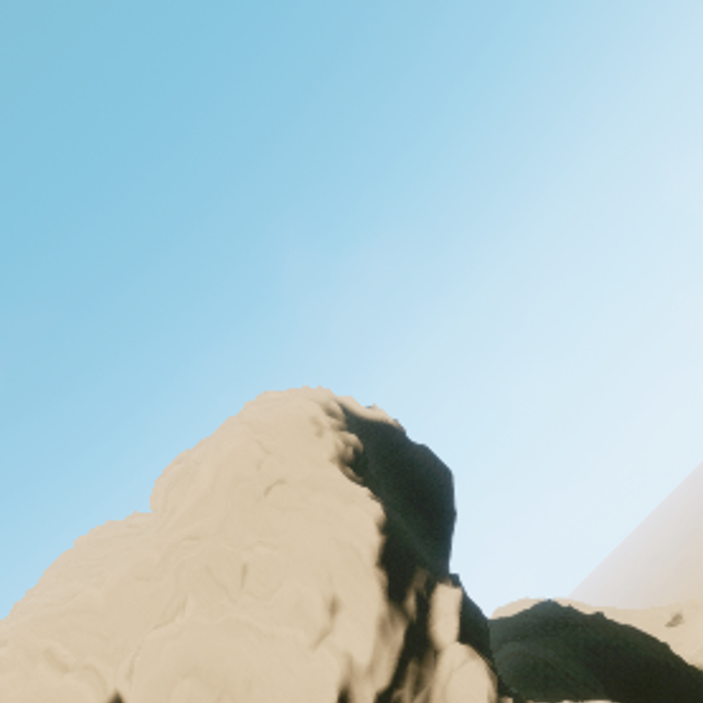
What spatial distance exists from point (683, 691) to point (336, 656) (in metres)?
35.3

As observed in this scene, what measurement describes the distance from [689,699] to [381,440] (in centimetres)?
2943

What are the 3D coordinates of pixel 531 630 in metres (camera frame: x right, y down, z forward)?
(13.60, 21.17, 60.43)

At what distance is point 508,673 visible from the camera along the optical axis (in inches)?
1949

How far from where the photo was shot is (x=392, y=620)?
2823 cm

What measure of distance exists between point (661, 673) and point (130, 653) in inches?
1494

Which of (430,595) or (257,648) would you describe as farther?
(430,595)

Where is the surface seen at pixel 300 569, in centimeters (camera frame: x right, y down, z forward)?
(-175, 783, 2879)

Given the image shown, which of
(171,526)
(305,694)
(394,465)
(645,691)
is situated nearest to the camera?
(305,694)

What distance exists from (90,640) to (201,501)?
686cm

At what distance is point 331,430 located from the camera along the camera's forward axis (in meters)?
34.8

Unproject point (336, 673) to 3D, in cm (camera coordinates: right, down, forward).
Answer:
(-46, 1068, 2666)

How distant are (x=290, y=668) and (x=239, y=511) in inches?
262

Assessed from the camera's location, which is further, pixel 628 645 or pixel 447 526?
pixel 628 645

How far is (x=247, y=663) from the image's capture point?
27063 millimetres

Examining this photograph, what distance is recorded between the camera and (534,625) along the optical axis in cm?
6095

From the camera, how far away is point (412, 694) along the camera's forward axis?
90.5ft

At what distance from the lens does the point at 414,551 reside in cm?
3037

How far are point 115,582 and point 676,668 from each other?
39.0 metres

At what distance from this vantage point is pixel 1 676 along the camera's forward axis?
32685 millimetres

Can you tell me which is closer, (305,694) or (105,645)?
(305,694)

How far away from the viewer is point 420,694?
27.7 meters

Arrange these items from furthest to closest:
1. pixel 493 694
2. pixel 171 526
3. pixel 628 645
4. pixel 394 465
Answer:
pixel 628 645
pixel 394 465
pixel 171 526
pixel 493 694
